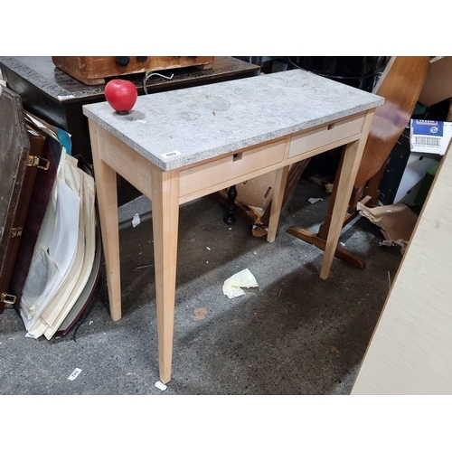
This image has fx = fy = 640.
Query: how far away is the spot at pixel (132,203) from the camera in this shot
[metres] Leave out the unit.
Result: 2.72
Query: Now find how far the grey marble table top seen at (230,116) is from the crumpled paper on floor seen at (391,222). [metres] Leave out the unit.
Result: 1.14
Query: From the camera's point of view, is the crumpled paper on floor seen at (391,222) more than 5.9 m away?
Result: No
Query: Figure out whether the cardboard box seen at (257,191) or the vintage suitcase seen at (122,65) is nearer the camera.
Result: vintage suitcase
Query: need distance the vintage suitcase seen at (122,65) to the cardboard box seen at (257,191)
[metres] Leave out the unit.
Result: 0.79
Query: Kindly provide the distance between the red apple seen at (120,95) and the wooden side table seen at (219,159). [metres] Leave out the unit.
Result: 0.31
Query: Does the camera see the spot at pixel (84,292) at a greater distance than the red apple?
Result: Yes
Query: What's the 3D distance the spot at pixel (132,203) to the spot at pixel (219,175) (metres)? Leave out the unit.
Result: 1.10
